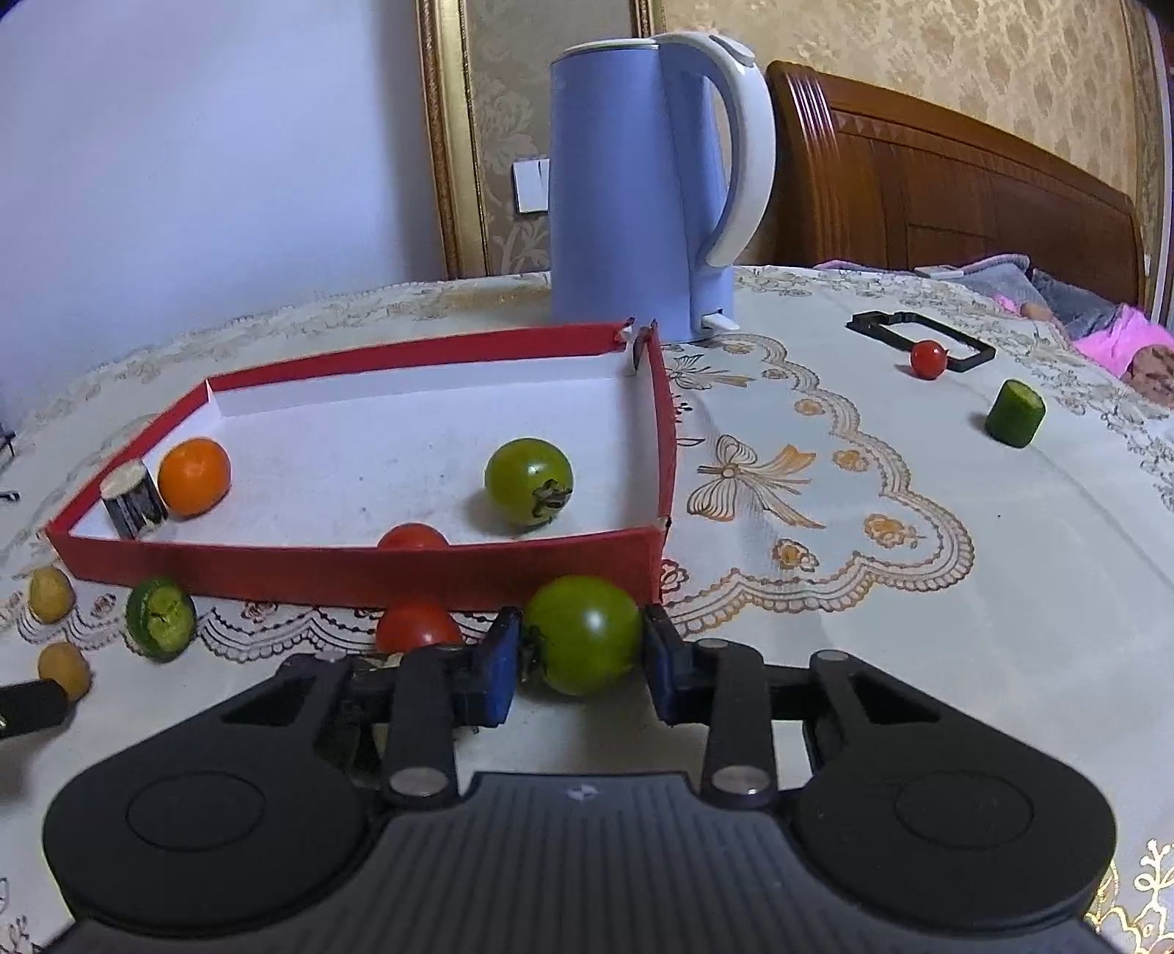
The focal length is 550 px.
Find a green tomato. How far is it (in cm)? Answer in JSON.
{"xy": [528, 481], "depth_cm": 20.2}
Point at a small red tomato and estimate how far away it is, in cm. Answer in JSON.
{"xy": [928, 359], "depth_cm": 31.5}
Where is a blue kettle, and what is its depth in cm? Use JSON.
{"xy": [638, 183], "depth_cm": 32.7}
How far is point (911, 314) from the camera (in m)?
0.42
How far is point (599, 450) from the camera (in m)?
0.26
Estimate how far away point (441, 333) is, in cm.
44.8
